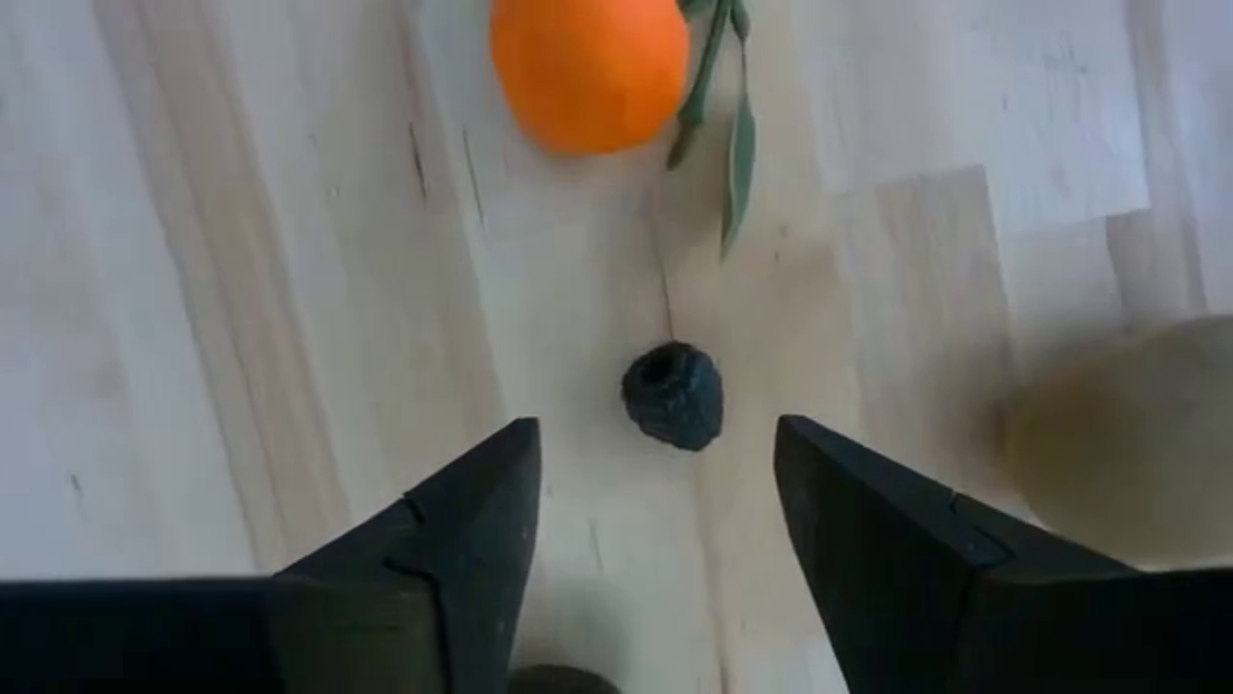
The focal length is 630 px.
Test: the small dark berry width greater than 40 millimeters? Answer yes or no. no
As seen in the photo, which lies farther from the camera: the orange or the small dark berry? The small dark berry, I'd say.
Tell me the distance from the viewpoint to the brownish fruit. Around 130 millimeters.
